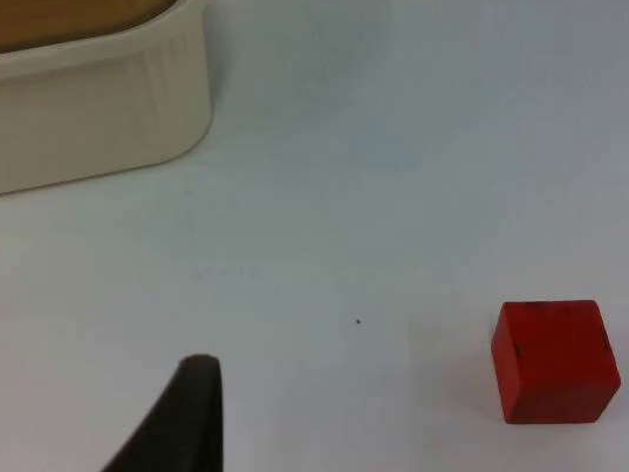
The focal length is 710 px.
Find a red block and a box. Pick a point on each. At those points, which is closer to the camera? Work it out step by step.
Red block: pixel (556, 361), depth ≈ 36.7 cm
Box: pixel (45, 132), depth ≈ 50.0 cm
Depths: 36.7 < 50.0
Closer: red block
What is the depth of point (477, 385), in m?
0.412
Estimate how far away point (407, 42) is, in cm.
62.2
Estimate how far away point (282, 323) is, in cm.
45.2
